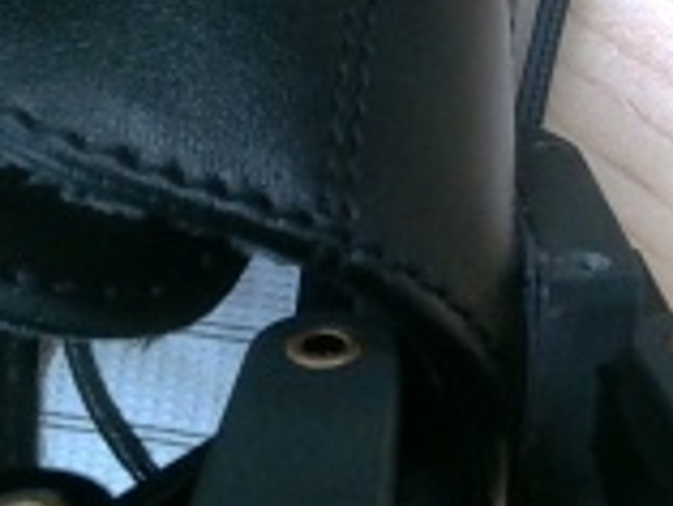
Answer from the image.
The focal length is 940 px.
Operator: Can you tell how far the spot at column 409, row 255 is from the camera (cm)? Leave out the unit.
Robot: 7.6
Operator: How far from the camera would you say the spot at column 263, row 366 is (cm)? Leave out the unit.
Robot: 7.4
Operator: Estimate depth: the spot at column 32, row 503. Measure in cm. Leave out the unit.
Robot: 6.3
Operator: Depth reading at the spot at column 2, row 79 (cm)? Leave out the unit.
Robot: 6.9
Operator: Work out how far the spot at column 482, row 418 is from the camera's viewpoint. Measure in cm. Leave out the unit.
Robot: 8.3
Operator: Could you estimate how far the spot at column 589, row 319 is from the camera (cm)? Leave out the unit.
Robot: 8.1
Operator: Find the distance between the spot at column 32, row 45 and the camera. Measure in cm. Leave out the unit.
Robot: 7.1
